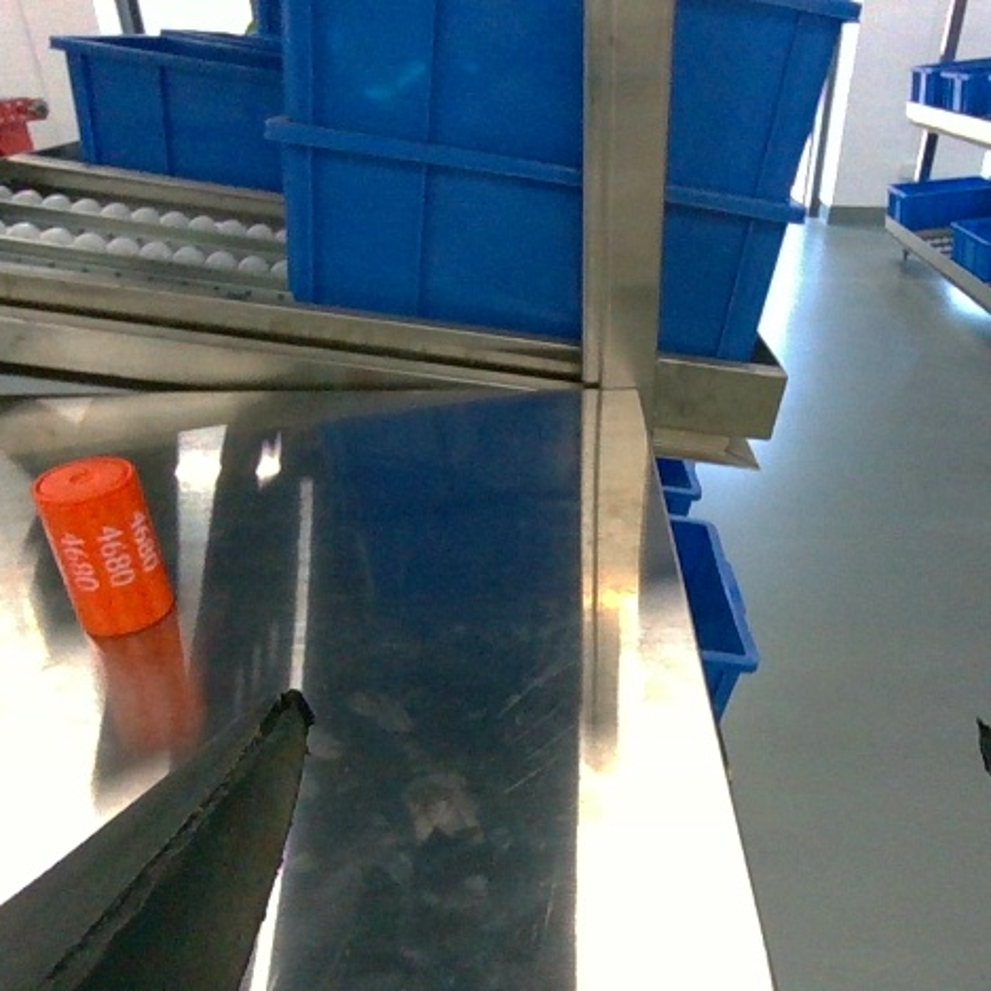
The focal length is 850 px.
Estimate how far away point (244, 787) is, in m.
0.087
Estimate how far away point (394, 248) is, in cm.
78.5
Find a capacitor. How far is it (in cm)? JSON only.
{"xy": [102, 546], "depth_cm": 41.7}
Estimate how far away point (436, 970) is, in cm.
28.5
